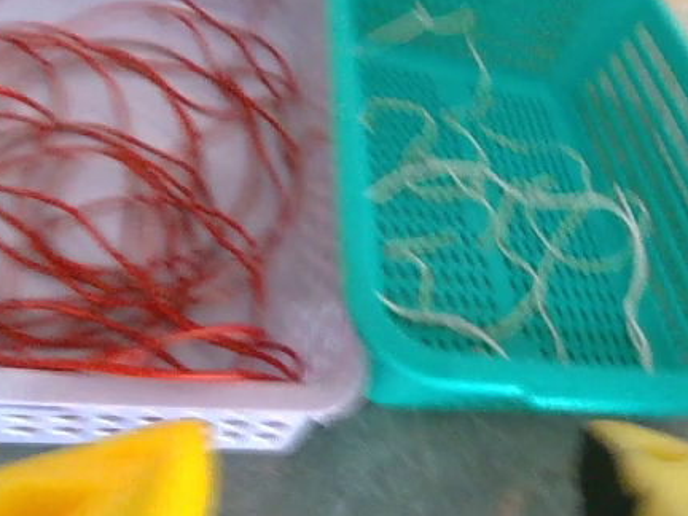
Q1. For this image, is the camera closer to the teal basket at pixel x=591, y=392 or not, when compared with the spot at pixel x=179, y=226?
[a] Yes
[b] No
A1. a

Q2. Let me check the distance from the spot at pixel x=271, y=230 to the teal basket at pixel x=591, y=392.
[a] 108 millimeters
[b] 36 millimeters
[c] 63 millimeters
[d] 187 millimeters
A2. d

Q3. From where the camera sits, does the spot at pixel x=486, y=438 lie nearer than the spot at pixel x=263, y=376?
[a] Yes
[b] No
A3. b

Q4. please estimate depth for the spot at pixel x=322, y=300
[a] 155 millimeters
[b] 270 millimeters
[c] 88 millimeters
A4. b

